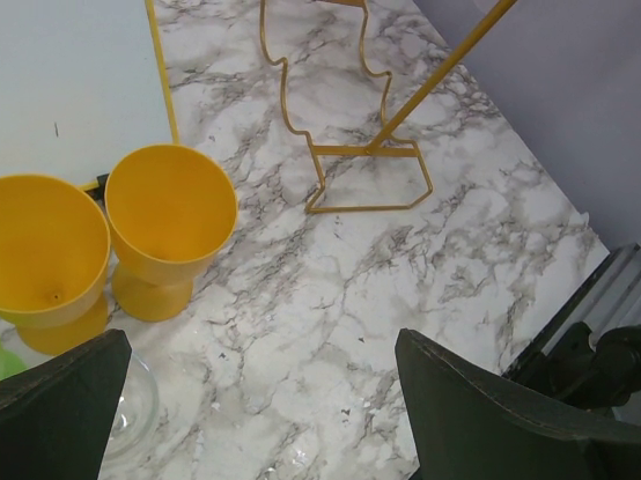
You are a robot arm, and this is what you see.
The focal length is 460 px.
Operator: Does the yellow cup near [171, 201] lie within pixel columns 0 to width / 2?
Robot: yes
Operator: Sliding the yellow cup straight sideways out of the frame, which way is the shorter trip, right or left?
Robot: left
